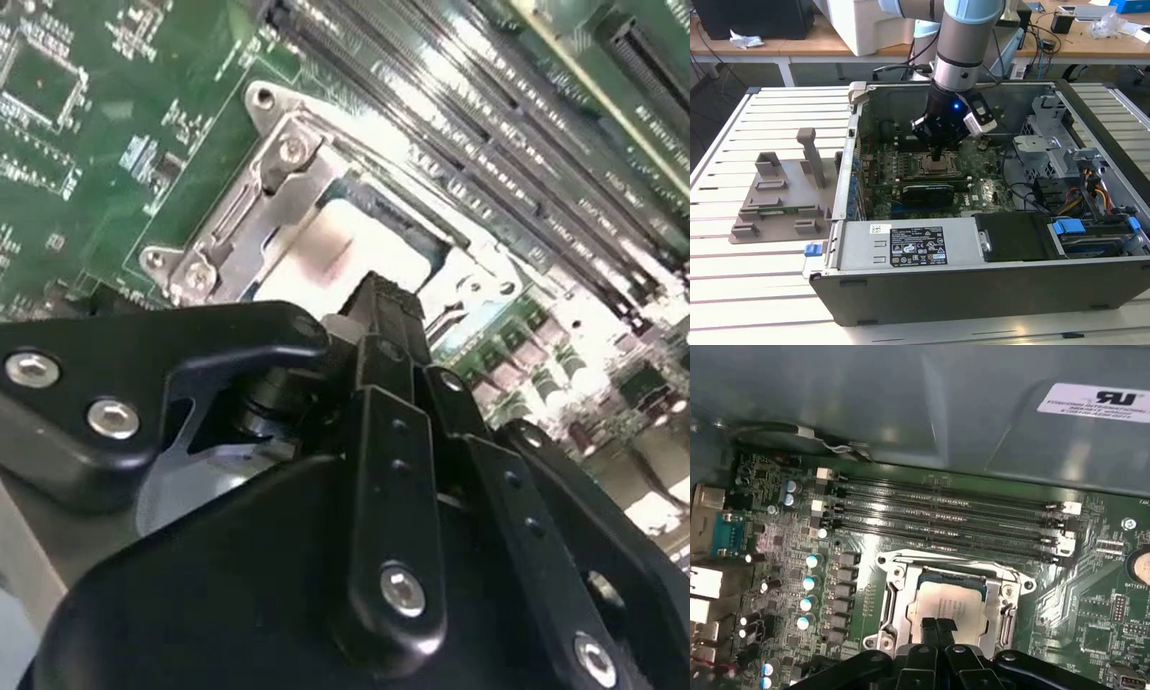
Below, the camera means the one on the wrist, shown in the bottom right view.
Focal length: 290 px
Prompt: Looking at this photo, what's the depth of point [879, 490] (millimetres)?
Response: 189 mm

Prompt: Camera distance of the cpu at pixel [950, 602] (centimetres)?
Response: 17.7 cm

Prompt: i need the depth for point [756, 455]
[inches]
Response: 7.9 in

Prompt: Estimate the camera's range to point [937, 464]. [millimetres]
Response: 178 mm

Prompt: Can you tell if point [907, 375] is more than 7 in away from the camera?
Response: no

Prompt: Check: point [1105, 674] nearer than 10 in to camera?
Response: yes

